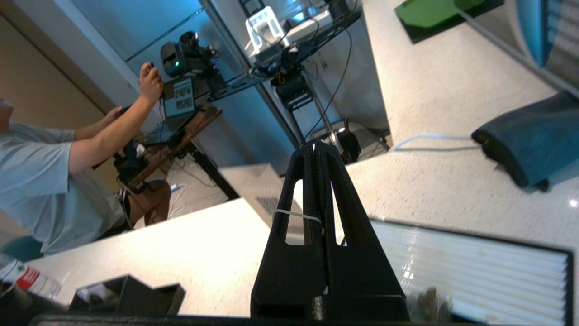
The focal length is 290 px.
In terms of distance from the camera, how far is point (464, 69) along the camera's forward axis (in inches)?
22.05

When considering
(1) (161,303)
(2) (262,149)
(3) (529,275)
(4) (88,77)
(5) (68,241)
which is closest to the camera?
(3) (529,275)

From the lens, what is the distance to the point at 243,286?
0.445 metres

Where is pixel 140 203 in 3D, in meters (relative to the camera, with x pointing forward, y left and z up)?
(1.486, 0.771, -0.199)

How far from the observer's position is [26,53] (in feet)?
7.827

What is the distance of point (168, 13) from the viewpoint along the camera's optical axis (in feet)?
4.786

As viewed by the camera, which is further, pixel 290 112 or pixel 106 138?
pixel 290 112

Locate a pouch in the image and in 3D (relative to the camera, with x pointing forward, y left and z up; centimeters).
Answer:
[427,306], at (16.7, -7.8, -8.1)

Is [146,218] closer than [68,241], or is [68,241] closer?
[68,241]

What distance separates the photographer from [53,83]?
2.510 m

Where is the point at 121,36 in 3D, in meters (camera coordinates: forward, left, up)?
(1.581, 0.929, 0.704)

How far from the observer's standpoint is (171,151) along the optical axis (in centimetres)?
125.9

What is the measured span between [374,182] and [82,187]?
125.3cm

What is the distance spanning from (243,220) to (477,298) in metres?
0.448

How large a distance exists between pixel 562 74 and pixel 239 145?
167.6 cm

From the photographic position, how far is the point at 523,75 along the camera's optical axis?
47.2 centimetres

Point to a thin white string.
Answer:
(310, 217)

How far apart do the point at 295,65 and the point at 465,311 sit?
4.028 ft

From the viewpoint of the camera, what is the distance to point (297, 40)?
125.3 centimetres
